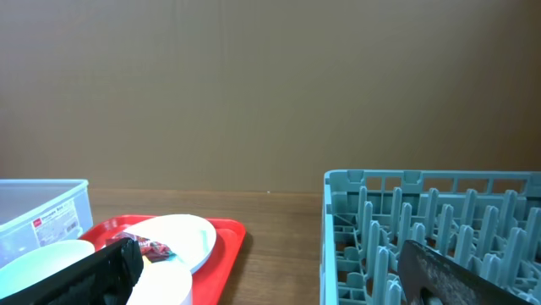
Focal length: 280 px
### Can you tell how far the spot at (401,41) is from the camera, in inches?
About 20.5 inches.

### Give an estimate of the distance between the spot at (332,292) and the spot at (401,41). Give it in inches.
About 19.1 inches.

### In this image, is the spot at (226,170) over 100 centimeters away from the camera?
No.

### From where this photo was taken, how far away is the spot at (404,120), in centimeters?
About 56.4 centimeters.

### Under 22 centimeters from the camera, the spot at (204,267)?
No.

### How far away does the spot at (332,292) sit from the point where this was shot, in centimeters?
About 23.3 centimeters.

